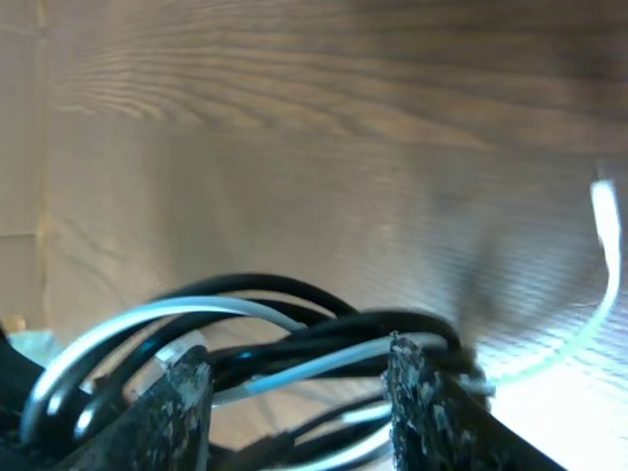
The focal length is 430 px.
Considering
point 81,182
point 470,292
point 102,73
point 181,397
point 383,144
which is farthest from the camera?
point 81,182

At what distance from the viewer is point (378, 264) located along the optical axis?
0.268 m

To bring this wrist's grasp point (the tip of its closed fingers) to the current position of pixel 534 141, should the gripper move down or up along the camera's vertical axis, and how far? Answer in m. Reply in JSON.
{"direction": "up", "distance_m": 0.078}

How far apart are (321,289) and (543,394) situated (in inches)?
5.44

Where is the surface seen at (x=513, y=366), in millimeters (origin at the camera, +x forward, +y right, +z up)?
(216, 99, -65)

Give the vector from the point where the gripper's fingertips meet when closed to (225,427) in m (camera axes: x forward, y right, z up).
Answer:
(0.308, -0.079, -0.149)

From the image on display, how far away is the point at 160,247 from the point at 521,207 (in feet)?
1.252

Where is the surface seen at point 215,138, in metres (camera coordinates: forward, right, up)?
(0.383, -0.091, 0.089)

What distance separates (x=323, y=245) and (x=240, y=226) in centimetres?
9.8

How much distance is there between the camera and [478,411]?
2.74 inches

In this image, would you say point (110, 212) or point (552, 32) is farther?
point (110, 212)

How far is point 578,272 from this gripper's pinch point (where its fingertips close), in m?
0.159

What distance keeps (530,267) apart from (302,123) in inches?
6.92

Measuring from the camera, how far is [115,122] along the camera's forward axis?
21.30 inches

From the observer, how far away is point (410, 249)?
0.252 m

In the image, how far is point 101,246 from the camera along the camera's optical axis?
1.983ft

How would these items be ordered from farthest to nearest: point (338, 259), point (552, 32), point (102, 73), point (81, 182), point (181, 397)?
point (81, 182) > point (102, 73) > point (338, 259) > point (552, 32) > point (181, 397)

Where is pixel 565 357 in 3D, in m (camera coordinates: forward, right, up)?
(0.200, 0.115, -0.056)

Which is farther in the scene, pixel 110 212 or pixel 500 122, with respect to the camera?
pixel 110 212

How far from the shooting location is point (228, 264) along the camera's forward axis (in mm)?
381

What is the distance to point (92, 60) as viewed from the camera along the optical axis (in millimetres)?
589

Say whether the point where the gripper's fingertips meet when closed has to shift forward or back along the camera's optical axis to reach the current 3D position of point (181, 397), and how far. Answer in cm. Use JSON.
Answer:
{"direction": "back", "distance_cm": 2.2}

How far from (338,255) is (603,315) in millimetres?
150

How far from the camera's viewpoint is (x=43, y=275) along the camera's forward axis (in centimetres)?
85.9

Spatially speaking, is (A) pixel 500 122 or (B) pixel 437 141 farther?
(B) pixel 437 141

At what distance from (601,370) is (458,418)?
0.163m

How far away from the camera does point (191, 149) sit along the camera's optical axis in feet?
1.358
